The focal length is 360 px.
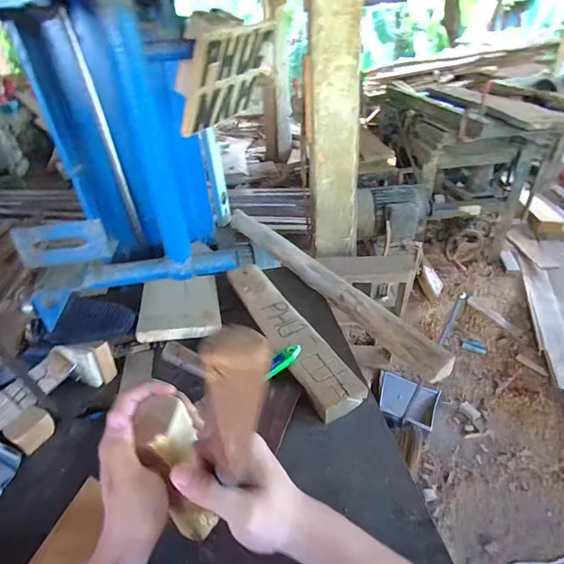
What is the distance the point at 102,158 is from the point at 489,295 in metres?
1.839

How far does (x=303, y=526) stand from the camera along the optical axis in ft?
0.959

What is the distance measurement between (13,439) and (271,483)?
40.8 centimetres

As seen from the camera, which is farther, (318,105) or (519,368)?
(519,368)

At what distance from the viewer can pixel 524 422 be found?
1.348m

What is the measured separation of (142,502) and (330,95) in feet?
3.611

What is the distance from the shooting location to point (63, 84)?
0.738 metres

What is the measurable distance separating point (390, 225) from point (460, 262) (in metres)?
0.781

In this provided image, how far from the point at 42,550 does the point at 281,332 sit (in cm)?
39.7

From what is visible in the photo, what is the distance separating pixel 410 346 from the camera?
58.3 cm

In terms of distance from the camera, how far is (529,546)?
102.1cm

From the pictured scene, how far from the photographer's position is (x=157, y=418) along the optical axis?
323 mm

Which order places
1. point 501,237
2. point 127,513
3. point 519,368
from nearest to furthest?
point 127,513 → point 519,368 → point 501,237

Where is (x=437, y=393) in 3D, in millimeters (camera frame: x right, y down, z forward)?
(609, 439, 1408)

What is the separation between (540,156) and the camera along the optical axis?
172.9 cm

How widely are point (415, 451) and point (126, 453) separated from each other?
45.55 inches

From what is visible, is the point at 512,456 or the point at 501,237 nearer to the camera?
the point at 512,456

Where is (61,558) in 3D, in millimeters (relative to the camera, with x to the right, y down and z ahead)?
(-232, 290, 377)

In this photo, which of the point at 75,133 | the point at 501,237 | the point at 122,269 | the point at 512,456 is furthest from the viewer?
the point at 501,237

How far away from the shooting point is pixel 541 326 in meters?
1.660

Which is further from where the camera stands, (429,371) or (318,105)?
(318,105)

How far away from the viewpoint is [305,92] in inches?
42.92

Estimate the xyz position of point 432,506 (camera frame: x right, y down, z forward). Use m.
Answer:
(0.464, 0.691, 1.103)
